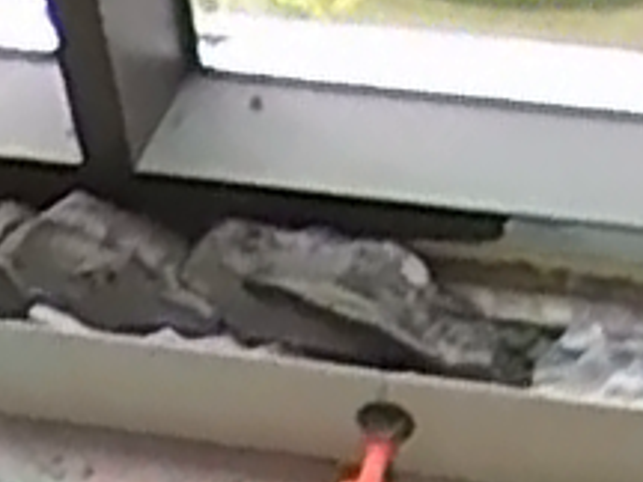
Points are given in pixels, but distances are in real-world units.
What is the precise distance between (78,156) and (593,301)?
317mm

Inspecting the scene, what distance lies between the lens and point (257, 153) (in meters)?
1.159

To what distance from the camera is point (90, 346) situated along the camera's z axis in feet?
3.674

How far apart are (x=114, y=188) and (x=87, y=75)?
0.070 metres

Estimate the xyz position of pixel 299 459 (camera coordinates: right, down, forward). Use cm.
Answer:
(-1.3, 12.4, 109.3)

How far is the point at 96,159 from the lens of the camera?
45.02 inches

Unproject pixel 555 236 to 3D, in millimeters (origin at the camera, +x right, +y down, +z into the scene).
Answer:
(135, -3, 1110)

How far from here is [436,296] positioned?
3.668ft

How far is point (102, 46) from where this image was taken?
1111 millimetres

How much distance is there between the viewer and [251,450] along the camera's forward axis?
1.106m

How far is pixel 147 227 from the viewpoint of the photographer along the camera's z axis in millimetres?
1130

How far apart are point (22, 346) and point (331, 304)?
18.7cm

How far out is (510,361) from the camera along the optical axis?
1105mm

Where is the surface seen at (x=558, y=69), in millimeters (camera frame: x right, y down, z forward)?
(187, -135, 1515)

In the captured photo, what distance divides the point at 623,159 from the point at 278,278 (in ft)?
0.696

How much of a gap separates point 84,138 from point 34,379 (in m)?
0.145

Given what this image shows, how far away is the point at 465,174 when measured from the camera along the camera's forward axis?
3.772 feet

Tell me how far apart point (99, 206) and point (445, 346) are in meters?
0.220
